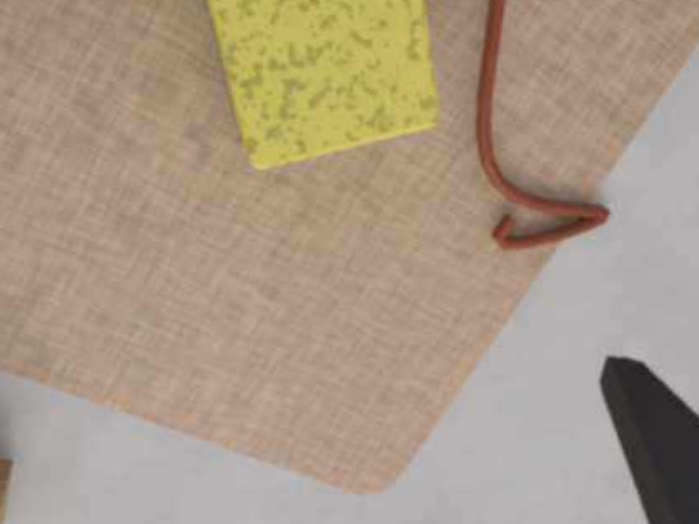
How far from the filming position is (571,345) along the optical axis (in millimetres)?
336

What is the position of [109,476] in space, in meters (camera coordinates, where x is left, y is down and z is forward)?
(0.100, 0.089, 0.302)

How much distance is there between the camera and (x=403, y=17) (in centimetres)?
22.1

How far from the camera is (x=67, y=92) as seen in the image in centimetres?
23.8

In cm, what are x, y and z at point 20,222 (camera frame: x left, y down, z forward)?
(11.5, -1.4, 25.1)

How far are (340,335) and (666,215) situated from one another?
154mm

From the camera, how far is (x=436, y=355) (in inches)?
12.52

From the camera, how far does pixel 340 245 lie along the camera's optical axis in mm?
286

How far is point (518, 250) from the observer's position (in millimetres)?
307

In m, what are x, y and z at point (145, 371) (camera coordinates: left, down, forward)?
(0.081, 0.043, 0.286)

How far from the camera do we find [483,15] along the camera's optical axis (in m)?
0.263

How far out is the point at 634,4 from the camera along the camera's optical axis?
27.6cm

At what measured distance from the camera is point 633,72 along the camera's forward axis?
28.8 cm
